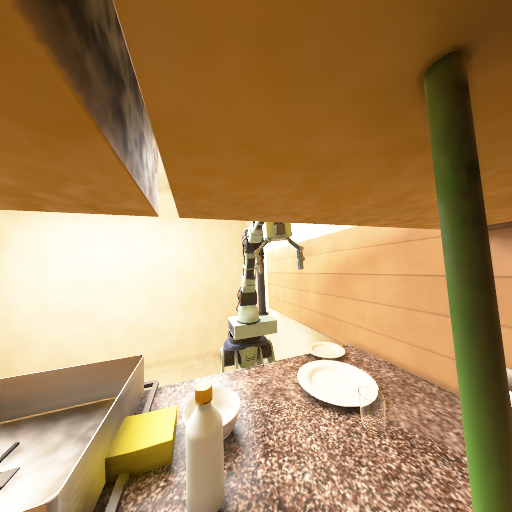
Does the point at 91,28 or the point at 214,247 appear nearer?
the point at 91,28

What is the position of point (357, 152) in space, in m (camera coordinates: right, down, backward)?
(0.081, -0.083, -0.144)

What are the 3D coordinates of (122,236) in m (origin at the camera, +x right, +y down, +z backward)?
(-1.964, -0.287, -2.645)

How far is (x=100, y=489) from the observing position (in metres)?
0.342

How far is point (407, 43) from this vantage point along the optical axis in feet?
0.241

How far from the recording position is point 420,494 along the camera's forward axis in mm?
326

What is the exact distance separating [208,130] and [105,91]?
0.076 metres

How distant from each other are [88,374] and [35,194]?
2.244ft

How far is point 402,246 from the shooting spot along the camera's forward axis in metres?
0.701

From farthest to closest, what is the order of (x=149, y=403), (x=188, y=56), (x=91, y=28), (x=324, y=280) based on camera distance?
(x=324, y=280) → (x=149, y=403) → (x=91, y=28) → (x=188, y=56)

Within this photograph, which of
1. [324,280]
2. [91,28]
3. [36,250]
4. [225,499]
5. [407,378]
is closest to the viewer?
[91,28]

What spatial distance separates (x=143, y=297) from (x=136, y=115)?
3.023 metres

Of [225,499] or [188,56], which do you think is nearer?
[188,56]

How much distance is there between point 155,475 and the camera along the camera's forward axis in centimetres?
37.5

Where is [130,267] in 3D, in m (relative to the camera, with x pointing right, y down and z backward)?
(-1.847, 0.169, -2.646)

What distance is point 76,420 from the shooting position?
20.47 inches

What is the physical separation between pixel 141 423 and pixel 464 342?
0.646m

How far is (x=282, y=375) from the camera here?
0.702 meters

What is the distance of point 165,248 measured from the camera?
2.814m

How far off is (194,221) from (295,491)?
9.971ft

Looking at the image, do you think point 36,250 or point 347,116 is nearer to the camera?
point 347,116

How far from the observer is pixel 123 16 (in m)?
0.062

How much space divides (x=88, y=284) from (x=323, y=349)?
10.098ft
